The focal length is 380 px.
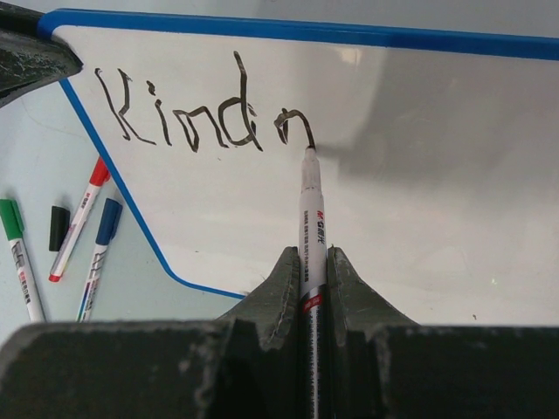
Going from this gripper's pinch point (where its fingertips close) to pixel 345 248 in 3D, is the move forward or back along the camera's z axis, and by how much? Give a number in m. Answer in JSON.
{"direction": "forward", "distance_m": 0.072}

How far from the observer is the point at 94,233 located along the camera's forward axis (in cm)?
36.6

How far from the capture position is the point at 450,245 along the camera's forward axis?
7.57 inches

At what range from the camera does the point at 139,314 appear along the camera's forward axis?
0.354 meters

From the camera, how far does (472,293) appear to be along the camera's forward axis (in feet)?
0.704

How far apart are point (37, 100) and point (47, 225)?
12.3cm

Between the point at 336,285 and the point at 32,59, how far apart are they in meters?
0.169

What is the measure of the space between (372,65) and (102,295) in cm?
32.8

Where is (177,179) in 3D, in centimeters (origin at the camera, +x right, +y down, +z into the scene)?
(-5.8, -1.7, 22.2)

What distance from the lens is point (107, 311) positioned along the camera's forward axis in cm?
36.2

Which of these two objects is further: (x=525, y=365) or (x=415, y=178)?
(x=415, y=178)

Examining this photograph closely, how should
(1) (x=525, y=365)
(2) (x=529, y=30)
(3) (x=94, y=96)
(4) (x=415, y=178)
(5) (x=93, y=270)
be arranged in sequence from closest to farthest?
(1) (x=525, y=365) → (4) (x=415, y=178) → (3) (x=94, y=96) → (2) (x=529, y=30) → (5) (x=93, y=270)

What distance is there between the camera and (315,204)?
0.148 meters

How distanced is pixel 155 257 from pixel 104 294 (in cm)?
6.3

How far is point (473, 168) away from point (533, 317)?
122 millimetres

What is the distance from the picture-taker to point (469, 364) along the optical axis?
31mm

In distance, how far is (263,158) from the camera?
190mm

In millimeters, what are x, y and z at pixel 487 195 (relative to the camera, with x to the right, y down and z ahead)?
(95, -7, 162)

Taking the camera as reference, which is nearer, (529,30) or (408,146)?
(408,146)

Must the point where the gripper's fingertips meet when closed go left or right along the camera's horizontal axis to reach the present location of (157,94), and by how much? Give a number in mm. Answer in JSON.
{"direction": "left", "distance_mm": 71}

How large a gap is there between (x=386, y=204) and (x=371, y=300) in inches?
4.18

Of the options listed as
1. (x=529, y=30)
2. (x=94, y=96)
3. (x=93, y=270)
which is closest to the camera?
(x=94, y=96)

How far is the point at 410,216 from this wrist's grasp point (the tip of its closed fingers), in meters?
0.067

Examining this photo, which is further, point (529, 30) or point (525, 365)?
point (529, 30)

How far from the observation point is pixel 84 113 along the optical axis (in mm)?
205

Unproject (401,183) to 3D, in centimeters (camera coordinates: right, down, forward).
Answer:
(5.8, -1.2, 17.4)

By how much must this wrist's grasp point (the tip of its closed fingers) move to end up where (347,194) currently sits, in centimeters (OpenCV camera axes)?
(2.0, -2.6, 4.1)
